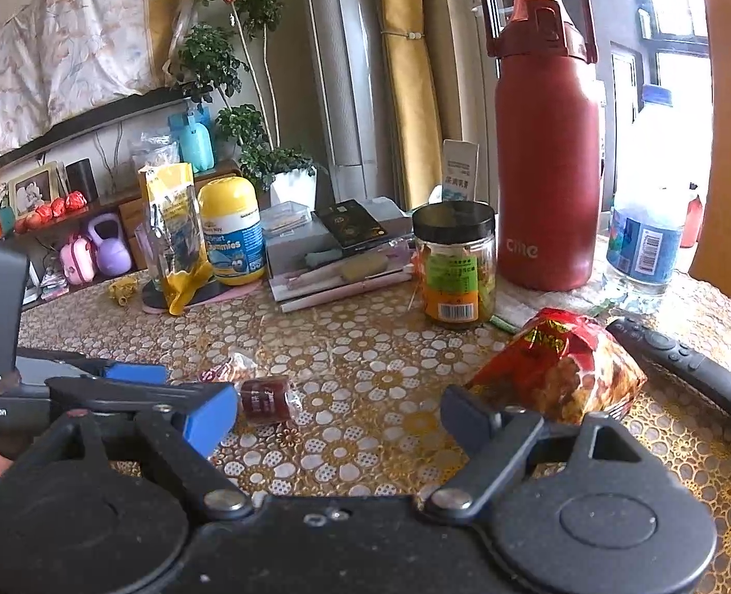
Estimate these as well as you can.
Ranking the surface at 393,182 and the surface at 470,407 by distance from the camera, which comes out farther?
the surface at 393,182
Give me the range from the camera to the surface at 634,286.
roughly 263 mm
The surface at 285,161 is it farther from camera than the surface at 241,323?
yes
Can you measure the surface at 393,182 to the surface at 470,407?
roughly 1483 mm
Please compute the straight-line distance between the surface at 178,99 and the surface at 189,16.
roughly 382 mm
